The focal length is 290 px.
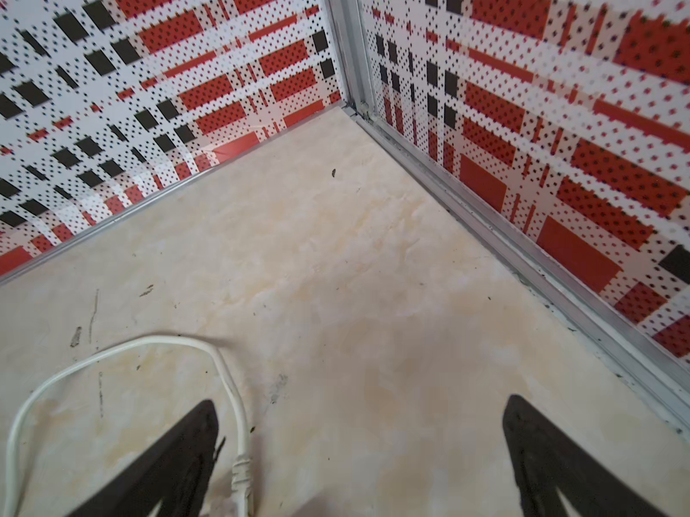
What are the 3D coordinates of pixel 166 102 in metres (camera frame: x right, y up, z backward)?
(-0.235, 0.193, -0.388)

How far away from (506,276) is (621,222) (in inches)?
3.26

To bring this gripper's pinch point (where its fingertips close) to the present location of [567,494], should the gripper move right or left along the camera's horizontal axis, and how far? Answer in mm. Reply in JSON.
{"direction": "right", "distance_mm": 48}

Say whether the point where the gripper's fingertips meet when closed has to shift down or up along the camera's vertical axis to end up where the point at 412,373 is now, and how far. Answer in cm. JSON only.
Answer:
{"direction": "down", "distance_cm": 2.8}

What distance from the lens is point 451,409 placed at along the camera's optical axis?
0.188 m

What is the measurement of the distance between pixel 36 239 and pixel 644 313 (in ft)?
2.327

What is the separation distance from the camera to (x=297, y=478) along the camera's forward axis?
0.625 feet

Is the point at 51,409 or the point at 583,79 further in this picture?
the point at 51,409

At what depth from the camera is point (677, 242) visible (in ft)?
0.566

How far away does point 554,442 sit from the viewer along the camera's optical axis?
0.071m

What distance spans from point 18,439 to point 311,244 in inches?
11.26

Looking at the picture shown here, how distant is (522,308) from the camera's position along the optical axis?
20.8 centimetres

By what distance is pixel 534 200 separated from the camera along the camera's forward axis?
258mm

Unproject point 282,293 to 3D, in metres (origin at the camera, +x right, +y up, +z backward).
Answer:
(-0.057, -0.030, -0.270)

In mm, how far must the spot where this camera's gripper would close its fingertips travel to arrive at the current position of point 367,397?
118

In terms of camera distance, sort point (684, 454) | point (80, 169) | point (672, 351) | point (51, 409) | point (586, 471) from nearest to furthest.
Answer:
point (586, 471) → point (684, 454) → point (672, 351) → point (51, 409) → point (80, 169)

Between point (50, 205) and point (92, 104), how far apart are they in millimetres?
157

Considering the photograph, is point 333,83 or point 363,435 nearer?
point 363,435

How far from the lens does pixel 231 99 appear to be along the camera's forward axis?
1.349ft

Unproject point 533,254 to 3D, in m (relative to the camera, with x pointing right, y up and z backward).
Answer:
(0.184, 0.003, -0.276)

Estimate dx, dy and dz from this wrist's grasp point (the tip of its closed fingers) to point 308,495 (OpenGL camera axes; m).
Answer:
(-0.026, -0.090, -0.089)

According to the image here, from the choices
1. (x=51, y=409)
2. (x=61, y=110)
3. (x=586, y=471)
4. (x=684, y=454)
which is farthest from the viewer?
(x=61, y=110)

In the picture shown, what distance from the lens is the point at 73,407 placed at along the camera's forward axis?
262 mm

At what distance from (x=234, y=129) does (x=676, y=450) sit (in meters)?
0.526

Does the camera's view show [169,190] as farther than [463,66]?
Yes

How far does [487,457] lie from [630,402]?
0.090 metres

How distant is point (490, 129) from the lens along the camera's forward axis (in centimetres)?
26.5
